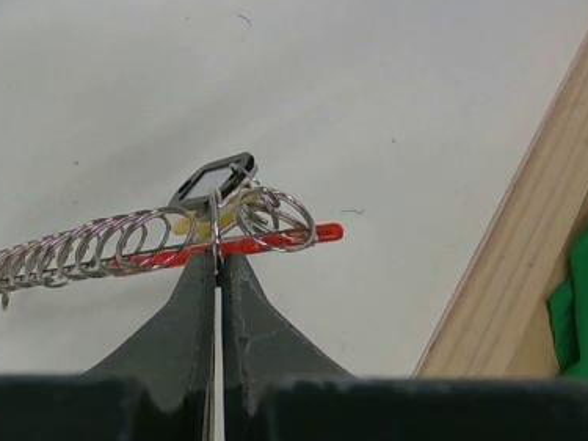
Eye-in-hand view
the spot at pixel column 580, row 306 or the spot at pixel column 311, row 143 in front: spot at pixel column 311, row 143
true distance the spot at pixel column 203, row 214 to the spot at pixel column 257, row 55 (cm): 24.2
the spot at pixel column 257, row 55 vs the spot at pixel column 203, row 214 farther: spot at pixel column 257, row 55
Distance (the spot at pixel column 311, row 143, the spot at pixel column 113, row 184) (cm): 12.5
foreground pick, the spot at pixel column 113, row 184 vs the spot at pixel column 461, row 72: spot at pixel column 113, row 184
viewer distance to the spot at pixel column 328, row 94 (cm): 38.8
